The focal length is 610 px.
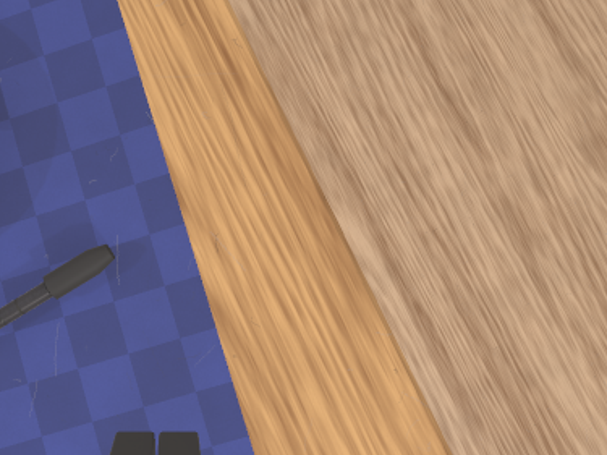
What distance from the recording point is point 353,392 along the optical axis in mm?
217

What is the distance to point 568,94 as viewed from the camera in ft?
3.34

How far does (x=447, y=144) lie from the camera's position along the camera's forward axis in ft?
3.27

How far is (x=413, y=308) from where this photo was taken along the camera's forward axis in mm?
970

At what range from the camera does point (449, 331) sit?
97.1 centimetres

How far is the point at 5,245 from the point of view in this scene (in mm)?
211

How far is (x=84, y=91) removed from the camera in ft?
0.72
